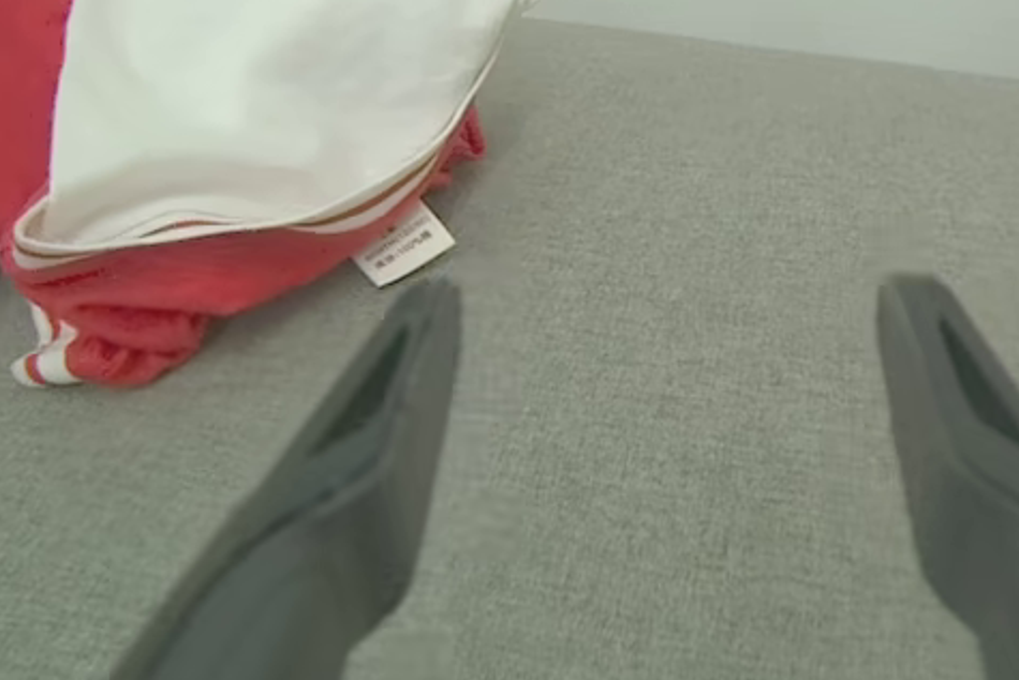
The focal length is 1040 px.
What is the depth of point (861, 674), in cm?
21.3
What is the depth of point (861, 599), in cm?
22.6
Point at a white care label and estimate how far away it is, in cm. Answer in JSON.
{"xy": [415, 241], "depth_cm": 31.2}
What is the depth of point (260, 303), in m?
0.30
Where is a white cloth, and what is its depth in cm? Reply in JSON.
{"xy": [282, 43], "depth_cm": 28.7}
